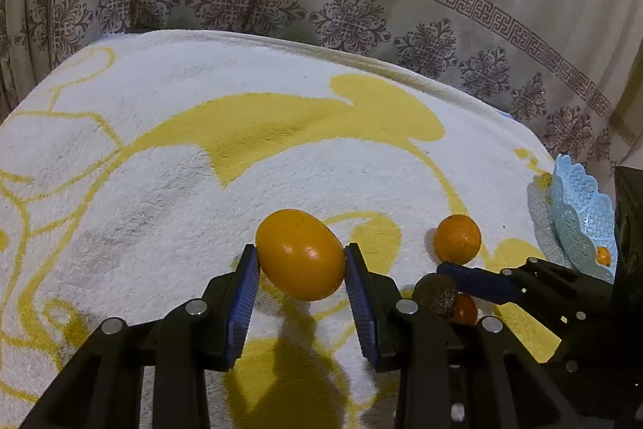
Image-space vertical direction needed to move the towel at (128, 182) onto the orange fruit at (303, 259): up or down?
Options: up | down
down

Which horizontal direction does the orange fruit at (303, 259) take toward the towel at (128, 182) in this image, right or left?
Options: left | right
left

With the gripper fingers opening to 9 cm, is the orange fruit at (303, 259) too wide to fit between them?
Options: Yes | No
No

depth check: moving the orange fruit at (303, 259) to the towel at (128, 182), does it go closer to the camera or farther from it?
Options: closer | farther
farther

